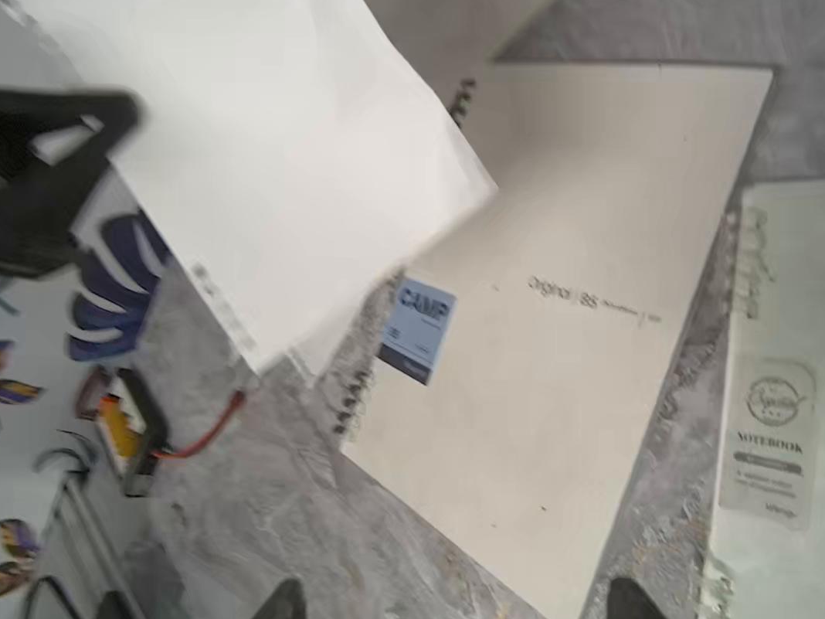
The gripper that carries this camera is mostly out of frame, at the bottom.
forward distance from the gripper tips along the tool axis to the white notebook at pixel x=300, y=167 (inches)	7
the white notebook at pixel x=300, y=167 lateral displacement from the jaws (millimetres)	left: 75
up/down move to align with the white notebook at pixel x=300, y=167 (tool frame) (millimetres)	up: 39
